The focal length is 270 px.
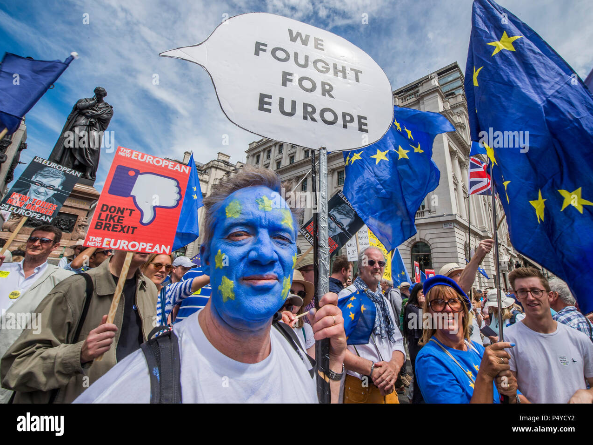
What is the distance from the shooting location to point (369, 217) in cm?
341

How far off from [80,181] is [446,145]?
25997 millimetres

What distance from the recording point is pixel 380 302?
324cm

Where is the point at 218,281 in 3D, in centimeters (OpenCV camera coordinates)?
(-37, 28, 128)

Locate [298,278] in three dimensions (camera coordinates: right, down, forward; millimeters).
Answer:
(34, 764, 3654)

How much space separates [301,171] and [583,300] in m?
33.4

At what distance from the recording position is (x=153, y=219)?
186cm

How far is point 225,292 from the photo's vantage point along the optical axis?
4.07 feet

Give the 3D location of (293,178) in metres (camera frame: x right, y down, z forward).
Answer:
(-0.02, -0.32, 1.97)

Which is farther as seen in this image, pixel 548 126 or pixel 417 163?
pixel 417 163

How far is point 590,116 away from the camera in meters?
2.36

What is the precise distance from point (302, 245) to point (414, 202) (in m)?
26.1

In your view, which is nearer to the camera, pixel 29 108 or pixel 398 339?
pixel 398 339

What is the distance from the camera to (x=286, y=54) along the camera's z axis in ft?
5.86

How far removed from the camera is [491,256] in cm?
2334

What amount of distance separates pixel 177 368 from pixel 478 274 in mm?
24834

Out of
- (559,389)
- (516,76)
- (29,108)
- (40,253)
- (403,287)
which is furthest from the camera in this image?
(403,287)

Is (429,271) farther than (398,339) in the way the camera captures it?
Yes

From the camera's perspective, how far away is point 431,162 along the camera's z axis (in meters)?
3.78

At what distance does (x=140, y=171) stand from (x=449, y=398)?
263 centimetres

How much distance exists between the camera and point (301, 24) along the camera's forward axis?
1948 mm

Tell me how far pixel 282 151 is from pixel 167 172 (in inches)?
1530

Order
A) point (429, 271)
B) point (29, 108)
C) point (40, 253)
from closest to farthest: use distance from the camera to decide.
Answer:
point (40, 253)
point (29, 108)
point (429, 271)
